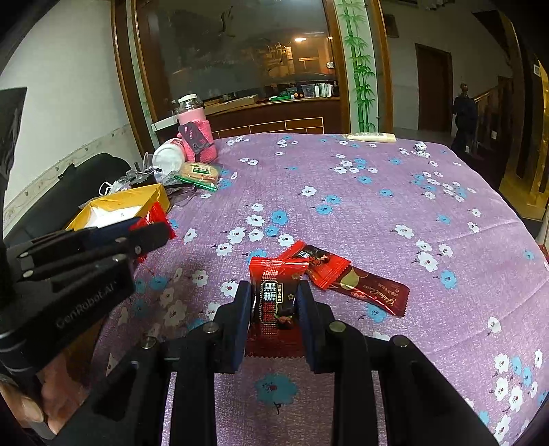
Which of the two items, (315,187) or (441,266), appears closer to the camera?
(441,266)

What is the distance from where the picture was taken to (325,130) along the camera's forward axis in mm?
1031

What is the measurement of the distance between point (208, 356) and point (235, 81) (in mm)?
1444

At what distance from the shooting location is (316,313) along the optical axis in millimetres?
90

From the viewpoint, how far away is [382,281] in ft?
0.521

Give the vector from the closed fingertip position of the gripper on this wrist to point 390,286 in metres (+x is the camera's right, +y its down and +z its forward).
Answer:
(0.097, 0.010, 0.026)

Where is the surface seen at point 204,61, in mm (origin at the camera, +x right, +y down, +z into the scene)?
(-461, -1122, 1002)

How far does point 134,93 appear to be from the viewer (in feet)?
3.608

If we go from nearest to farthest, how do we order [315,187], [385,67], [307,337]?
[307,337]
[315,187]
[385,67]

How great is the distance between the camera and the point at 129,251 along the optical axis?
9.8 centimetres

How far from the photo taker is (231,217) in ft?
0.916

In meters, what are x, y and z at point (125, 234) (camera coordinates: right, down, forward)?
(-0.092, 0.002, 0.107)

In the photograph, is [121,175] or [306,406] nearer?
[306,406]

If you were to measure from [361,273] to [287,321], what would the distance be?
90mm

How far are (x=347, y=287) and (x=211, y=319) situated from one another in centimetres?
11.6

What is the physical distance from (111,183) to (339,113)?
1.451 m

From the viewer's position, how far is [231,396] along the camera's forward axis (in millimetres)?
110

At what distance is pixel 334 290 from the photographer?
0.168 metres

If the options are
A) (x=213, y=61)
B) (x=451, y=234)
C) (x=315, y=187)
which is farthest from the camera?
(x=213, y=61)

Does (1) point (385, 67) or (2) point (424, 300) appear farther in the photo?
(1) point (385, 67)

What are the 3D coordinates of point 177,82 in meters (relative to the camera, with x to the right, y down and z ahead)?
(-0.697, -1.074, 1.125)

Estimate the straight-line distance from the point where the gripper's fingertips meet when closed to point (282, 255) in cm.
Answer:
8.3

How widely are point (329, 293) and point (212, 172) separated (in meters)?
0.327

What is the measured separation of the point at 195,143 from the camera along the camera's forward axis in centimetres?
41.7

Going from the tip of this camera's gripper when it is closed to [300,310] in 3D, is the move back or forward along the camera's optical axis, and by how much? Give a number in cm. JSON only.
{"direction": "back", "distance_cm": 2.7}

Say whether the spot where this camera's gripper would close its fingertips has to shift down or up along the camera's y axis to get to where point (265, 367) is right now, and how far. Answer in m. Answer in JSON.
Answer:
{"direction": "down", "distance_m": 0.059}

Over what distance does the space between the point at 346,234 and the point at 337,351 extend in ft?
0.554
